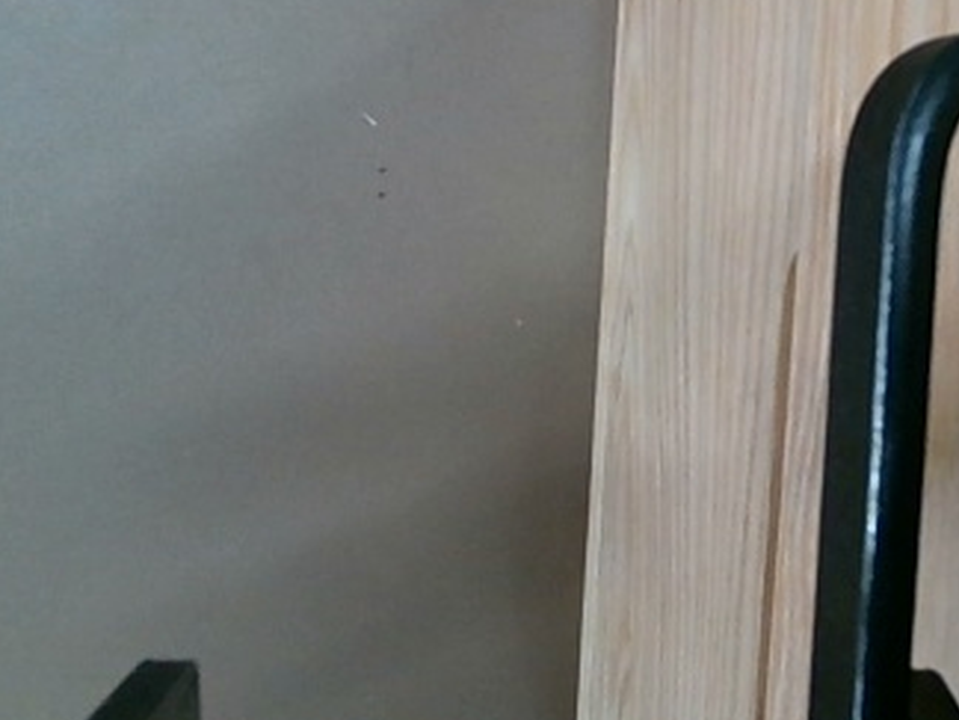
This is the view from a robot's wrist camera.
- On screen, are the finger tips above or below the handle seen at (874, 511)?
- below
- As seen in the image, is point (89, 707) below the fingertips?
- yes
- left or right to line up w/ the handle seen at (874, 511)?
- right
